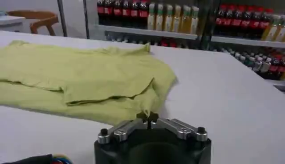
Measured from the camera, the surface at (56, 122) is 21.8 cm away.
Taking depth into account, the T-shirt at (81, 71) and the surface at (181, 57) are 32.1 cm apart.
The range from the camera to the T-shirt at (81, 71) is 35.8 cm.
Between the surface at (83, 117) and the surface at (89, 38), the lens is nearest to the surface at (83, 117).
